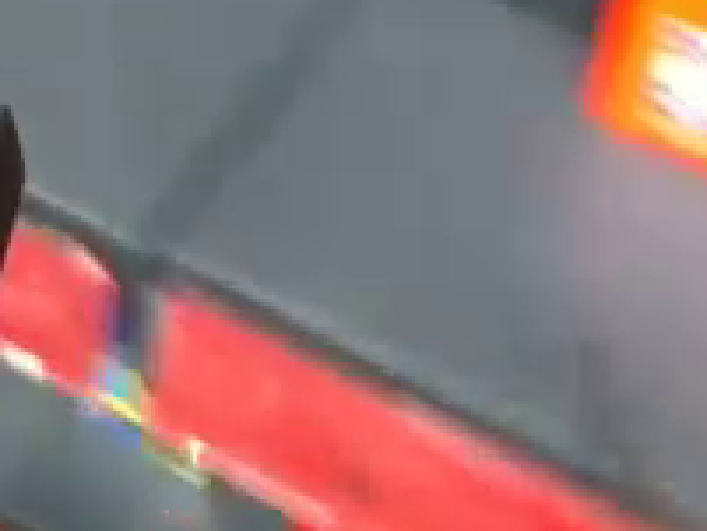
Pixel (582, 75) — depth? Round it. 31 cm.
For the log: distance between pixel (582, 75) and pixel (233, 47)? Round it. 9 cm.
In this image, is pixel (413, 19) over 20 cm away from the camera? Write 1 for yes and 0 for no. 1
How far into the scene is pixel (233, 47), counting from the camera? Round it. 31 cm.
